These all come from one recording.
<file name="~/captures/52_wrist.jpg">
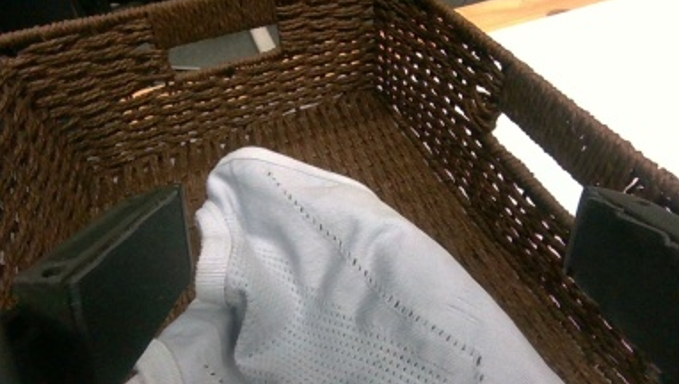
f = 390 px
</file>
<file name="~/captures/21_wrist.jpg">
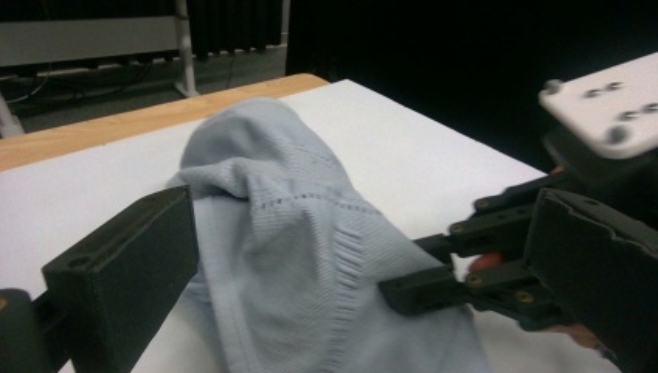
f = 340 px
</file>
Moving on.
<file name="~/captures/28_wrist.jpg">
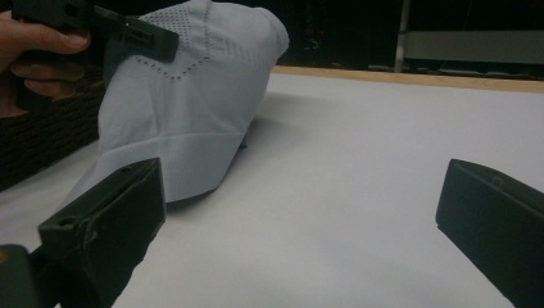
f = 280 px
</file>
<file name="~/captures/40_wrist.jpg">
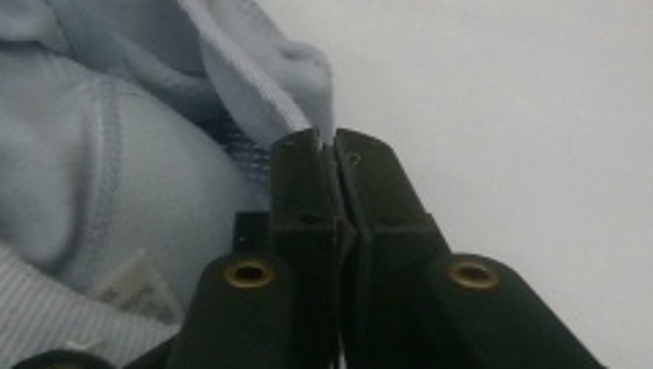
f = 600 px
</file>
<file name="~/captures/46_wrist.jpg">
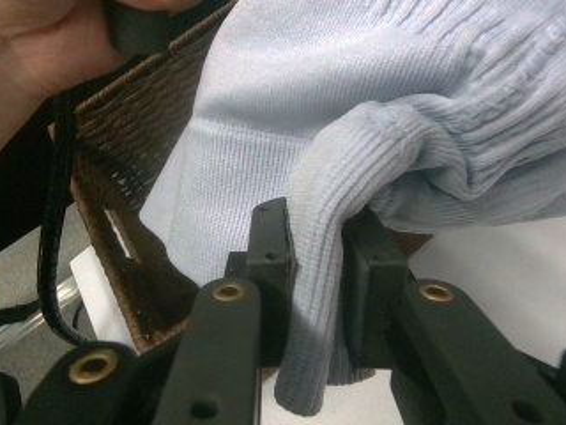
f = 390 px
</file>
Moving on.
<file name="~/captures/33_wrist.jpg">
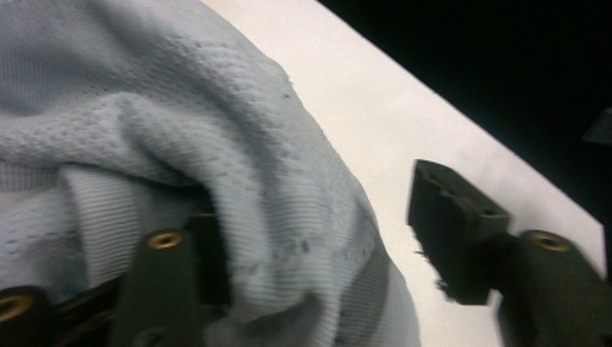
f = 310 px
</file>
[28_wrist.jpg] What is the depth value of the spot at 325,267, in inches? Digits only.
7.5
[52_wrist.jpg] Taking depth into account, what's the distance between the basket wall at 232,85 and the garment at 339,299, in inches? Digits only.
7.6
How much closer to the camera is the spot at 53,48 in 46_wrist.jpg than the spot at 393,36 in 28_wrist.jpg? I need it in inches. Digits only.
56.5
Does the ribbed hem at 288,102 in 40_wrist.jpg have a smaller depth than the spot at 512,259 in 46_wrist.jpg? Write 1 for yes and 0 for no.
1
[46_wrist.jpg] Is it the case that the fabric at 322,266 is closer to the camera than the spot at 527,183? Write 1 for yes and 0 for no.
1
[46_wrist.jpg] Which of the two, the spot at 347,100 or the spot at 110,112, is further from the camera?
spot at 110,112
